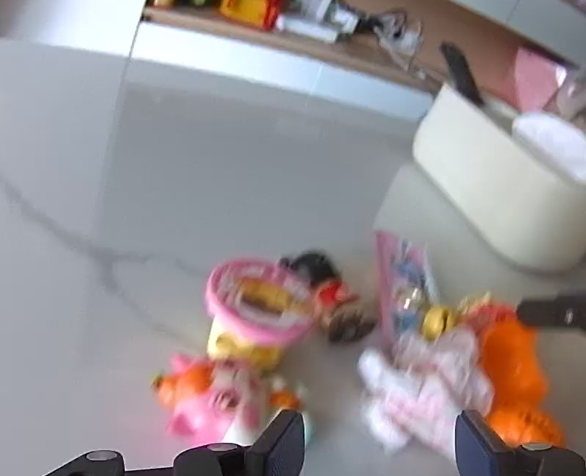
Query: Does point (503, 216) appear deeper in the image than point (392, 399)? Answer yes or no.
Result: yes
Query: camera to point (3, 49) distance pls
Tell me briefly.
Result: 532 millimeters, roughly.
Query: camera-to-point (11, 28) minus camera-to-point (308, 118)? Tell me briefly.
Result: 662 millimeters, approximately.
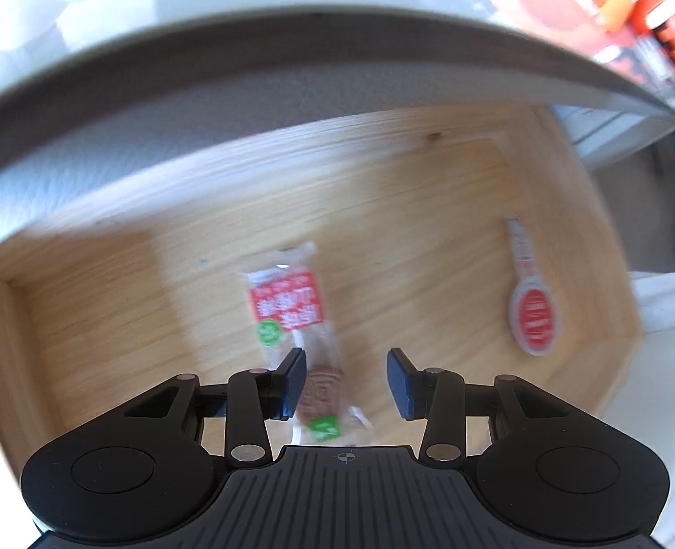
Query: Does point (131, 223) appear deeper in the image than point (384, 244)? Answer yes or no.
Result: no
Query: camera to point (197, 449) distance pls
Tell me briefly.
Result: 57 millimeters, roughly.
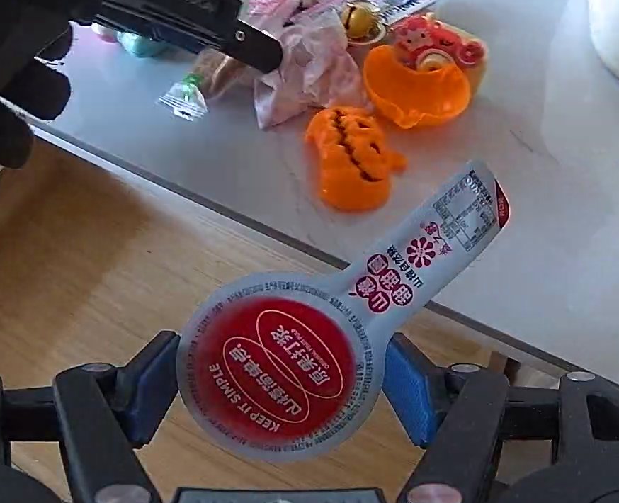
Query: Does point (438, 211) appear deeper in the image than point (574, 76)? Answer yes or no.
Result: no
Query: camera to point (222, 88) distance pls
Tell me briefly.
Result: 301 millimeters, roughly.
